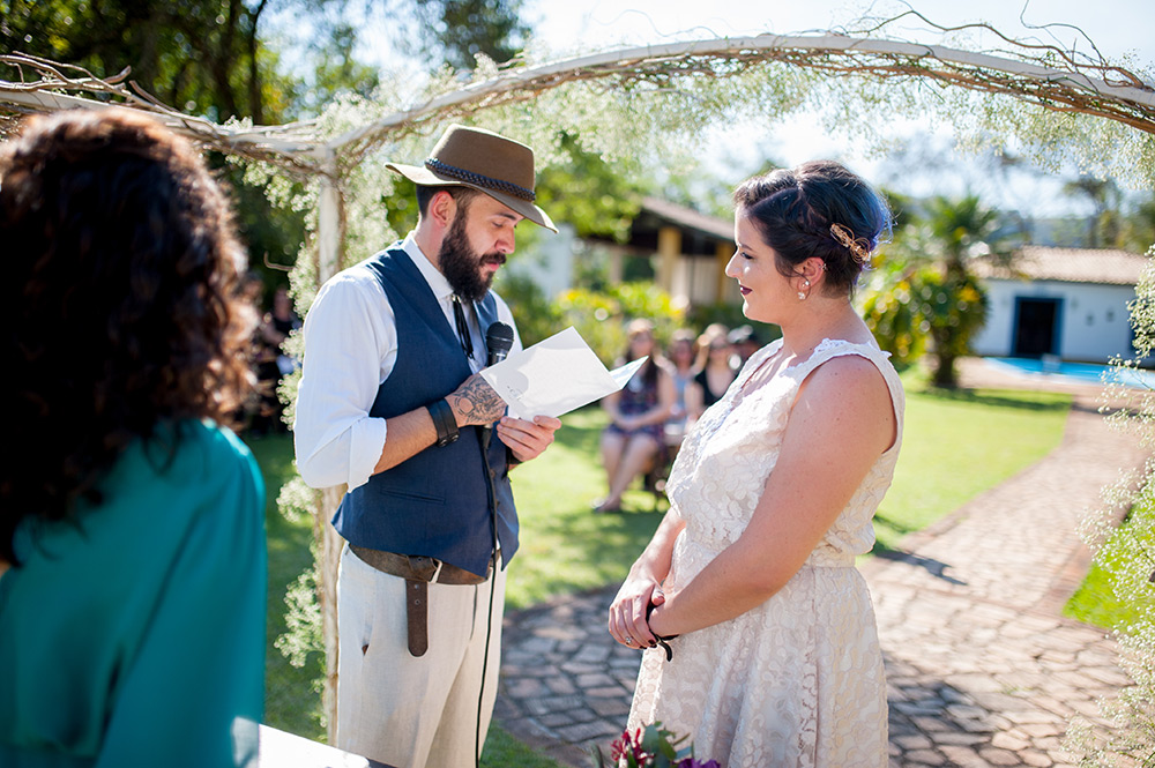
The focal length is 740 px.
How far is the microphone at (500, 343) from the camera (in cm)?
235.0
